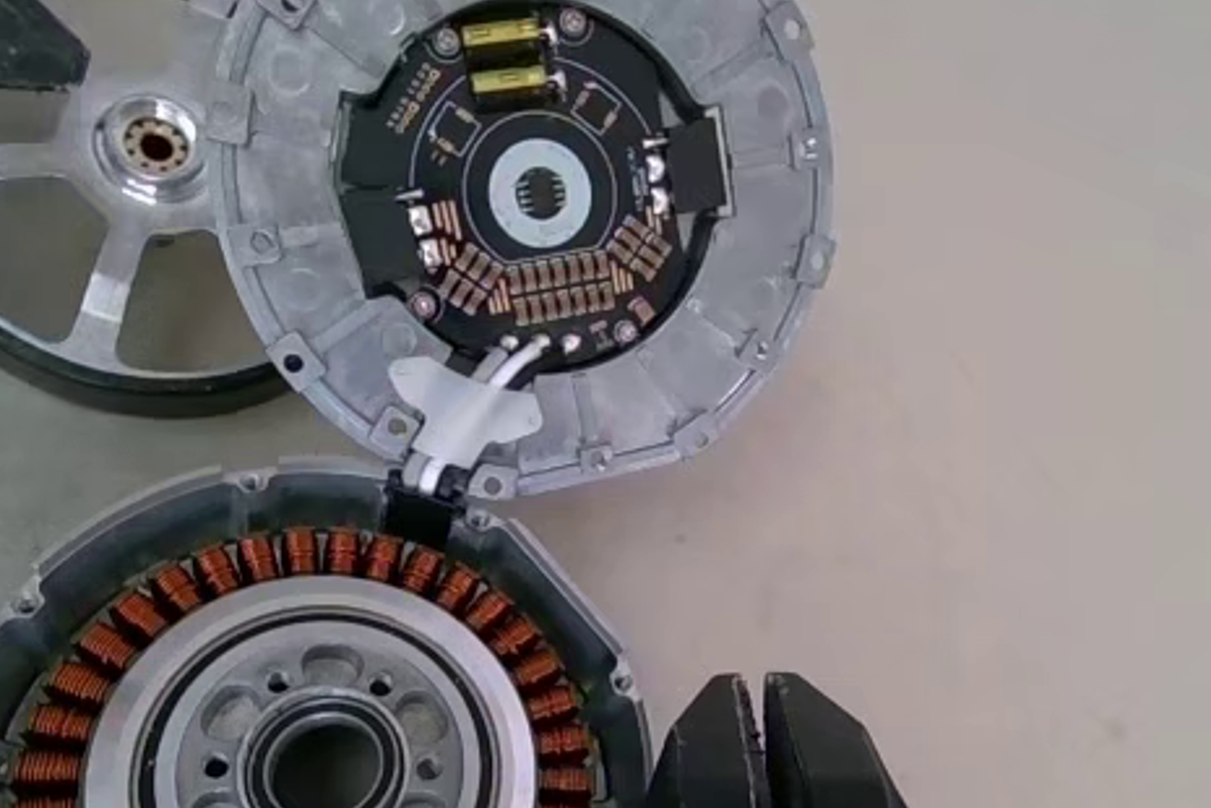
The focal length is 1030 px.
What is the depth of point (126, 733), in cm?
13.5
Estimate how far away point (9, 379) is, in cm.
17.4
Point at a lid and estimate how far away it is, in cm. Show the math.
Location: (524, 168)
Endpoints: (217, 216), (829, 216)
Apparent size = 829 - 217 = 612 px
Physical size ≈ 9.2 cm
Depth = focal length × physical size / apparent size = 1030 × 9.2 / 612 = 15.5 cm
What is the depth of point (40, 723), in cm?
13.4
